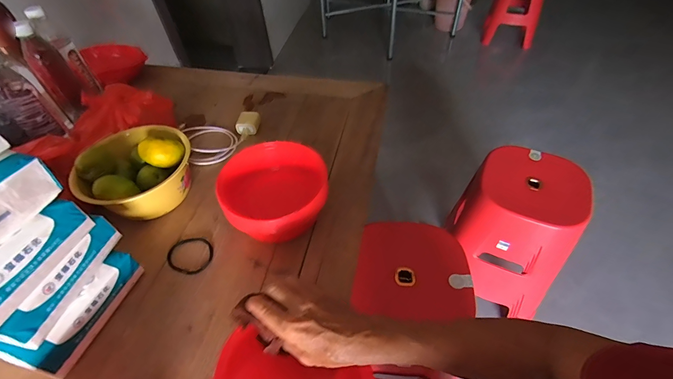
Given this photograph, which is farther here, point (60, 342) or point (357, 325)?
point (60, 342)

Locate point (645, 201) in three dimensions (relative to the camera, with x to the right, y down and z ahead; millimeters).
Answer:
(1350, 54, 1428)

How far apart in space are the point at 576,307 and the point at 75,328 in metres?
1.677

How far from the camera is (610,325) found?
1332 mm

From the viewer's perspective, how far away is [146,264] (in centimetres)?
51.1

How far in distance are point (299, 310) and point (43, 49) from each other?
2.389ft

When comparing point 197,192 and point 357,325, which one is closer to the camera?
point 357,325

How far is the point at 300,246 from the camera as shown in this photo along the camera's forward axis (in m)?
0.520

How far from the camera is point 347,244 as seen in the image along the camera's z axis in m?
0.537

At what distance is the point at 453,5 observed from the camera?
246.9cm

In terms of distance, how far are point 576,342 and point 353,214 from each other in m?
0.349

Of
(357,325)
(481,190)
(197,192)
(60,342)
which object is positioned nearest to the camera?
(357,325)

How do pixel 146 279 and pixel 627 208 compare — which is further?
pixel 627 208

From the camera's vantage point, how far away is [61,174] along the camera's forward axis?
1.862 ft

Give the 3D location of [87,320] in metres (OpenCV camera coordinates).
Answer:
(-0.320, 0.168, 0.420)

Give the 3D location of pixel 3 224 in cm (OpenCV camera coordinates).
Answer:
(-34.1, 3.6, 33.6)

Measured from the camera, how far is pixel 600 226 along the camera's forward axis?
4.744 feet

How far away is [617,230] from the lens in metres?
1.430

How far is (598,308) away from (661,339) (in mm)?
225

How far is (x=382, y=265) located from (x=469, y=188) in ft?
1.757

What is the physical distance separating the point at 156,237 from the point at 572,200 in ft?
3.246

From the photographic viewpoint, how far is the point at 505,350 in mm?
307

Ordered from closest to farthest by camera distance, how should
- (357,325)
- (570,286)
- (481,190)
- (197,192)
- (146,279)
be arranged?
(357,325) < (146,279) < (197,192) < (481,190) < (570,286)
